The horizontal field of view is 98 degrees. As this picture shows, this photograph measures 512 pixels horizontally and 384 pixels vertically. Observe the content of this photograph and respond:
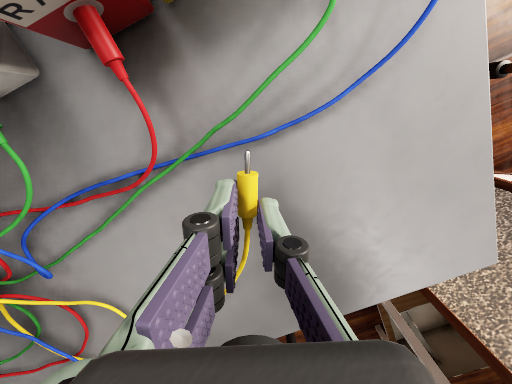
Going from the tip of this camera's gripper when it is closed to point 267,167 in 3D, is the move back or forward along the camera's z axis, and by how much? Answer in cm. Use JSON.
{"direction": "forward", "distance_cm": 7.6}

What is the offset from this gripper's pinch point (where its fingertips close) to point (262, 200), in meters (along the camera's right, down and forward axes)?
(0.009, -0.014, 0.006)

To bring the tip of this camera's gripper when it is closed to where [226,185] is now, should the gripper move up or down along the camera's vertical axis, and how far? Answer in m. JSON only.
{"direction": "up", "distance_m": 0.023}

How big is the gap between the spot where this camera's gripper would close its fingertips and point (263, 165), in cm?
8.8

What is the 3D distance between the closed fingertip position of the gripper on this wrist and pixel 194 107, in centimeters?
11.5

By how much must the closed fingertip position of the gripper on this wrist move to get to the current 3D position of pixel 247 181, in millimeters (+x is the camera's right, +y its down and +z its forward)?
(0, -25, -1)

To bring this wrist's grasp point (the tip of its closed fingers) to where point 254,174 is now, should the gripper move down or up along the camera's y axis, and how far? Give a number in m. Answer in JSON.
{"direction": "up", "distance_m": 0.029}

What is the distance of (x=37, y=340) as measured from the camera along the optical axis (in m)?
0.263

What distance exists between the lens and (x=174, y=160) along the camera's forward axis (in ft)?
0.652

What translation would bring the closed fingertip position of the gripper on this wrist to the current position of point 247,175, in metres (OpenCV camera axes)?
(0.000, -0.029, -0.001)

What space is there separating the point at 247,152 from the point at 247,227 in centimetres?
4.9

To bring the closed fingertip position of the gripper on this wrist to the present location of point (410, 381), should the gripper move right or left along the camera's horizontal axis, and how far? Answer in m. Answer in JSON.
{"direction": "right", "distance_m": 0.017}

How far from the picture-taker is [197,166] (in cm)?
20.5

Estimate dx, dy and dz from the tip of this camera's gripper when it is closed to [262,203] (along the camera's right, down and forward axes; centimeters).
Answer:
(0.9, -1.2, 0.3)

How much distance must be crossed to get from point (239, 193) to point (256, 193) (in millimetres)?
10

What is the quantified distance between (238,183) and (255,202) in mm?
16

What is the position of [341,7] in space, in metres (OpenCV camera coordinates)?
(0.063, -0.137, 0.165)

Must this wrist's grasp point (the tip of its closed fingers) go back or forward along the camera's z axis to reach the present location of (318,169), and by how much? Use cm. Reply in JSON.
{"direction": "forward", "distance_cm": 7.9}

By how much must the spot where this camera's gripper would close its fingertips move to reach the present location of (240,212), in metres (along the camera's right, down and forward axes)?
(-0.005, -0.006, 0.008)

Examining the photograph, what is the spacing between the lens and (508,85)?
0.958m
